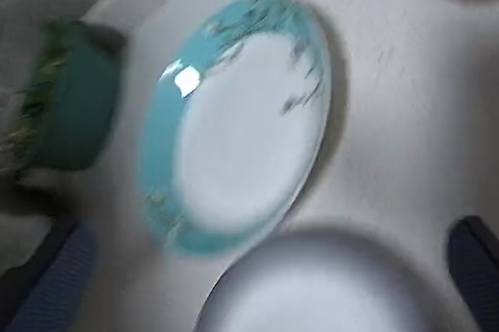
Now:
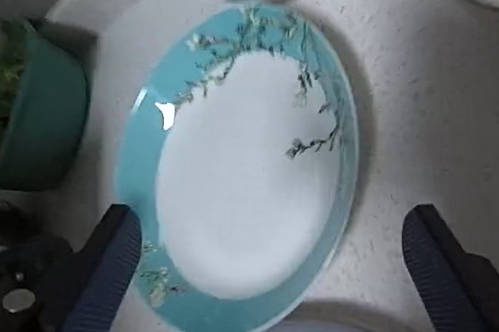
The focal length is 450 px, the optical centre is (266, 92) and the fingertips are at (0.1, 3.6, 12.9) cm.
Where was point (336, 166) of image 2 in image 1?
[315, 116]
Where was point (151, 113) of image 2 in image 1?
[171, 92]
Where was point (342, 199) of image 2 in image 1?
[317, 139]
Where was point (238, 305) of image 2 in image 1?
[239, 234]
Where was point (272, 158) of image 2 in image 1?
[269, 115]
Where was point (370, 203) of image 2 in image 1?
[345, 144]
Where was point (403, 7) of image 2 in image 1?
out of view
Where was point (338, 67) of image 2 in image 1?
[321, 39]
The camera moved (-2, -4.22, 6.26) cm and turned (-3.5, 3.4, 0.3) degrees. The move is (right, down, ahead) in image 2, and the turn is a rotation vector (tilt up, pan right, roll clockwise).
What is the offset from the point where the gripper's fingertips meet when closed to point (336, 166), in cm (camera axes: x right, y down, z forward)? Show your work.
Match in image 1: (315, 116)
Lens distortion: small
Corrected for the turn = (315, 116) rotated by (3.5, -3.4, -0.3) degrees = (288, 88)
Parallax in y = 88 - 166 = -78 px
Pixels from centre = 88 - 92 = -4 px
Depth = (focal length × move down - pixels from centre × move ahead) / parallax = (450 × (-4.22) - (-4) × 6.26) / (-78) = (-1899 - (-25.04)) / (-78) = -1873.96 / (-78) = 24.0 cm
Right of the camera = (x - centre x) × depth / focal length = (336 - 266) × 24.0 / 450 = 3.7 cm
Down from the camera = (y - centre y) × depth / focal length = (166 - 92) × 24.0 / 450 = 3.9 cm
From the fingertips = (right, down, depth) - fingertips = (3.7, 3.9, 24.0) - (0.1, 3.6, 12.9) = (3.6, 0.3, 11.1) cm
Between the fingers? no
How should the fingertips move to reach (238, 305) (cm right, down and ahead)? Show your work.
Match in image 1: (239, 234)
Lens distortion: too large to triangulate
Estimated depth ≈ 23.6 cm
Right of the camera ≈ -1.6 cm
Down from the camera ≈ 12.2 cm
From the fingertips = (right, down, depth) - fingertips = (-1.6, 12.2, 23.6) - (0.1, 3.6, 12.9) = (-1.7, 8.6, 10.7) cm
Between the fingers? no
